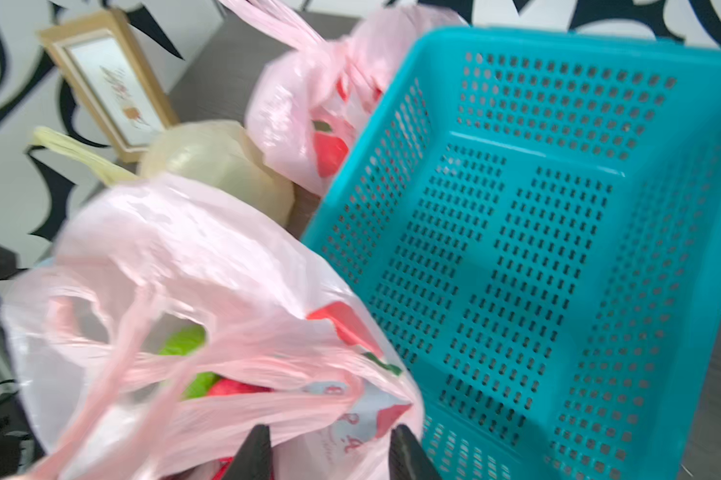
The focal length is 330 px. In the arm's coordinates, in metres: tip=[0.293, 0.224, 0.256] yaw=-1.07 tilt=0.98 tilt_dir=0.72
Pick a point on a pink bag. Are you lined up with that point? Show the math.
Pink bag: at (321, 88)
Going straight down, the gripper lands at: (423, 437)
Offset right in the image ≈ -0.059 m
Offset up in the image ≈ 0.302 m
Image right, in the arm's axes = (cos(yaw), sin(yaw)) = (cos(-1.07), sin(-1.07)) = (0.480, -0.877)
Image up, in the arm's axes = (-sin(yaw), cos(yaw)) = (0.877, 0.480)
Move = offset right × image right + offset up × image up = -0.059 × (0.480, -0.877) + 0.302 × (0.877, 0.480) = (0.237, 0.197) m
Goal = tip + move = (0.293, 0.224) + (0.237, 0.197) = (0.530, 0.421) m
Length of the move = √(0.237² + 0.197²) = 0.308 m
Lined up (within 0.02 m)? 0.308 ≥ 0.02, so no
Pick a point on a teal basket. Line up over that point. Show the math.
Teal basket: at (528, 223)
Going straight down, the gripper lands at: (423, 437)
Offset right in the image ≈ 0.124 m
Offset up in the image ≈ 0.182 m
Image right, in the arm's axes = (cos(yaw), sin(yaw)) = (cos(-1.07), sin(-1.07)) = (0.480, -0.877)
Image up, in the arm's axes = (-sin(yaw), cos(yaw)) = (0.877, 0.480)
Move = offset right × image right + offset up × image up = 0.124 × (0.480, -0.877) + 0.182 × (0.877, 0.480) = (0.219, -0.021) m
Goal = tip + move = (0.293, 0.224) + (0.219, -0.021) = (0.512, 0.203) m
Length of the move = √(0.219² + (-0.021)²) = 0.220 m
Lined up before moving (within 0.02 m)? 0.220 ≥ 0.02, so no
